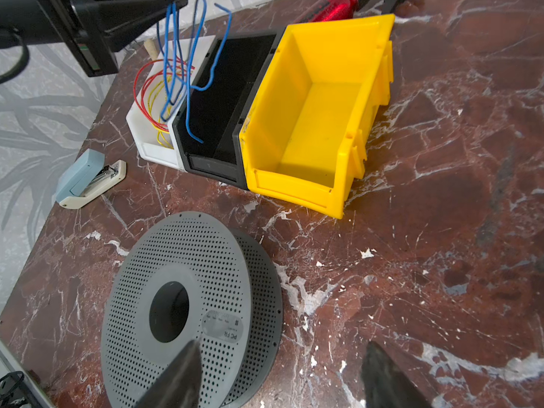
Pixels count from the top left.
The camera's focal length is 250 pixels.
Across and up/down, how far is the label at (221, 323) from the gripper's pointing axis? 4.8 centimeters to the left and 9.9 centimeters down.
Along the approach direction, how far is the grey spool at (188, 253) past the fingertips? Approximately 15.8 centimeters.
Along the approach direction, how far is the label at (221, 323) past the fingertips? Approximately 9.6 centimeters.
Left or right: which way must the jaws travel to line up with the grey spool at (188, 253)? Left.
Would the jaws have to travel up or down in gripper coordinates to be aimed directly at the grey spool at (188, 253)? Down.
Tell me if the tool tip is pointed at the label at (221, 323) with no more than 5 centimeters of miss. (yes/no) No.
